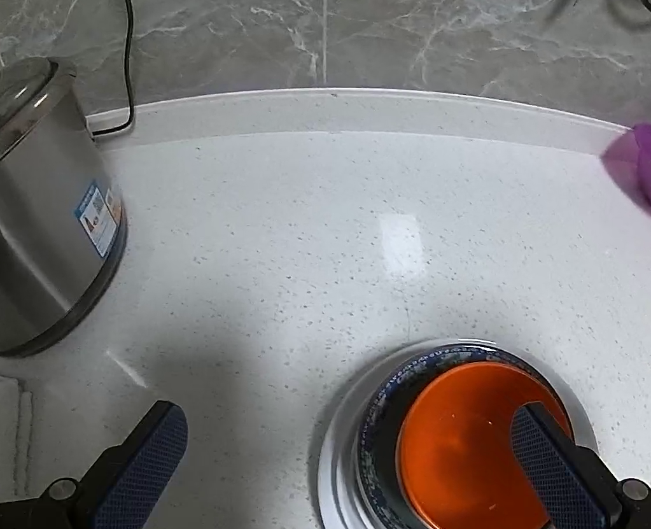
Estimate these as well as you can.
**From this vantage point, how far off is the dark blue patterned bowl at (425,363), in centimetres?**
About 23.3 centimetres.

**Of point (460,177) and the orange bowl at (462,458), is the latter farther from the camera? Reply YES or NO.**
NO.

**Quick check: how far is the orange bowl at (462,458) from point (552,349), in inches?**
About 7.0 inches.

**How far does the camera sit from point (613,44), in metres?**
About 0.358 metres.

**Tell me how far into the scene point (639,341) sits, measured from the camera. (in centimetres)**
About 31.5 centimetres.

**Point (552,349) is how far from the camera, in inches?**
About 12.3 inches.

